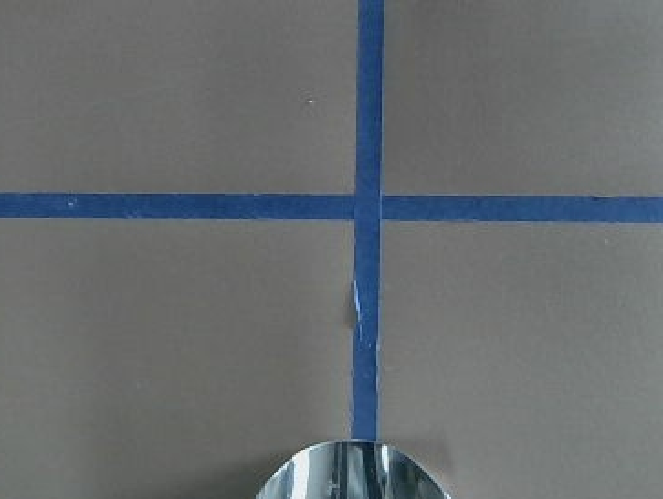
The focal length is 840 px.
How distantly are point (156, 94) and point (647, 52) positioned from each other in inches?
7.50

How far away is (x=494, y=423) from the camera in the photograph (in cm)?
32.5

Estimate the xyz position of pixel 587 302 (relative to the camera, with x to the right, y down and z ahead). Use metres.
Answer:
(0.097, 0.020, 0.321)

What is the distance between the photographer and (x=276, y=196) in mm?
330

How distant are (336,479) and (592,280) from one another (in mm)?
122

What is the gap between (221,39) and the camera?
330mm

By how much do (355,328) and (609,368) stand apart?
97mm

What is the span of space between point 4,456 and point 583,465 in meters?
0.226

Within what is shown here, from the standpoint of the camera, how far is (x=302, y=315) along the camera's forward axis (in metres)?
0.330

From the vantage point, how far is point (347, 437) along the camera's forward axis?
1.080ft

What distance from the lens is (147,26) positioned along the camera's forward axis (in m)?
0.332

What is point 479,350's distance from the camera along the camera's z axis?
325mm

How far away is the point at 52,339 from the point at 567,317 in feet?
0.660

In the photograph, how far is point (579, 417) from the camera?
322 mm

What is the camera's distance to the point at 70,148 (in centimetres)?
33.6

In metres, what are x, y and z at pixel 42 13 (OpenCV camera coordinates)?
(-0.116, -0.095, 0.336)

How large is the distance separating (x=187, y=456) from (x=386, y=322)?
0.094 m

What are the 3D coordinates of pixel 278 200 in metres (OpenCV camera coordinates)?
(-0.021, -0.019, 0.330)
